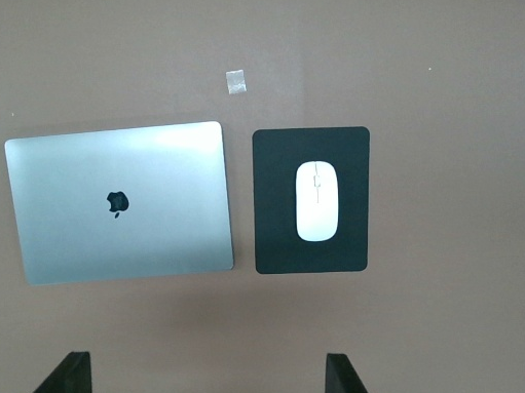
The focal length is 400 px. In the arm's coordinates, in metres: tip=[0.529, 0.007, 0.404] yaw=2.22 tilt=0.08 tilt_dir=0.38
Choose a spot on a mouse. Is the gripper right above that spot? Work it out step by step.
Mouse: at (316, 183)
Spot straight below the gripper: (233, 208)
Offset right in the picture ≈ 0.117 m
Offset up in the picture ≈ 0.034 m
Picture right, in the arm's axes = (cos(yaw), sin(yaw)) = (cos(2.22), sin(2.22)) = (-0.605, 0.797)
Picture up, in the arm's axes = (-sin(yaw), cos(yaw)) = (-0.797, -0.605)
Move = offset right × picture right + offset up × picture up = 0.117 × (-0.605, 0.797) + 0.034 × (-0.797, -0.605) = (-0.098, 0.073) m
New position = tip + move = (0.529, 0.007) + (-0.098, 0.073) = (0.431, 0.080) m
Length of the move = √((-0.098)² + 0.073²) = 0.122 m
Lined up (within 0.02 m)? 0.122 ≥ 0.02, so no
